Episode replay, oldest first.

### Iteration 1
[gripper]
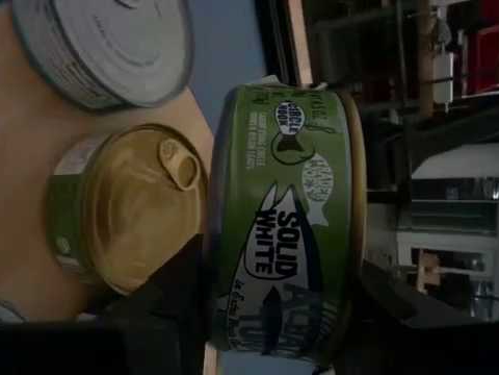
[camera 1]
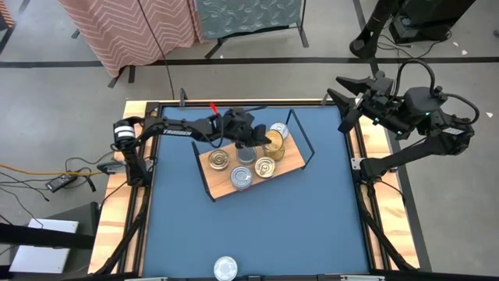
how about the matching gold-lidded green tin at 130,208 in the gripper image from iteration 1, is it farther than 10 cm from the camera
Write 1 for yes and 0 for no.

1


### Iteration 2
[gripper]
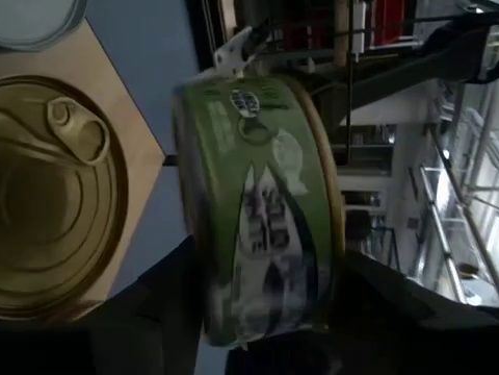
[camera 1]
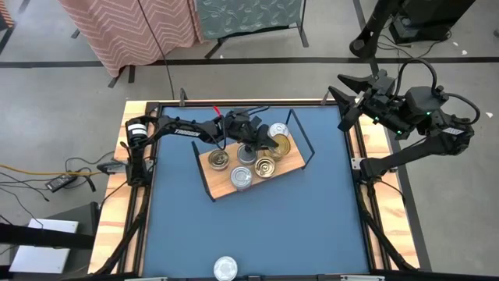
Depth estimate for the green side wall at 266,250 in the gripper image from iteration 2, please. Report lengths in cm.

Around 8 cm.

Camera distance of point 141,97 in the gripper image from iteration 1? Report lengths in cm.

I'd say 16 cm.

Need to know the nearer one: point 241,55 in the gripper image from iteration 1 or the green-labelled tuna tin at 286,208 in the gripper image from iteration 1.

The green-labelled tuna tin at 286,208 in the gripper image from iteration 1, by the look of it.

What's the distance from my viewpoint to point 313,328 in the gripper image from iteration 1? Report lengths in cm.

Roughly 8 cm from the viewpoint.

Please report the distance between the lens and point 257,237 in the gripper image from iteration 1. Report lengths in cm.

Depth: 8 cm.

